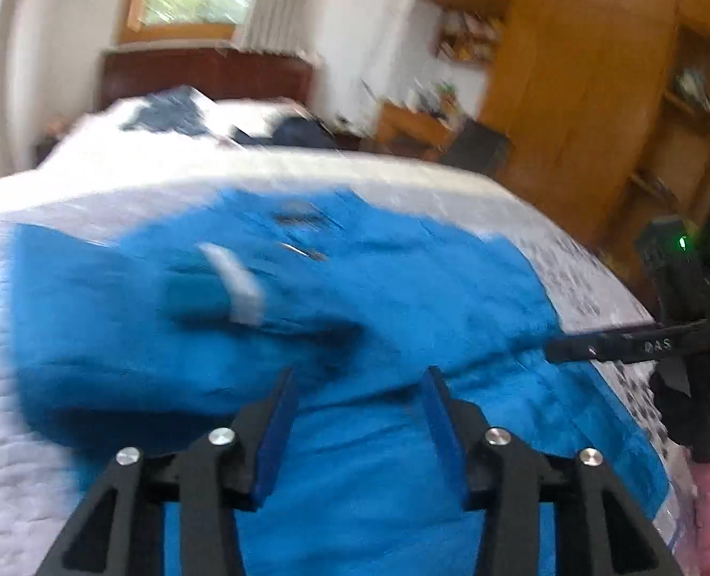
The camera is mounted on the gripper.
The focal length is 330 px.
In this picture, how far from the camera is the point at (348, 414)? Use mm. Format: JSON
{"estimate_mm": 196}
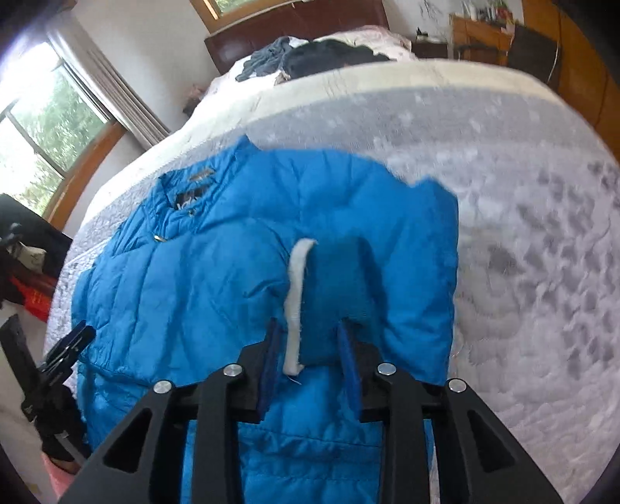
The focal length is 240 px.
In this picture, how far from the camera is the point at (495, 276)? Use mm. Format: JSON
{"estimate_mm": 135}
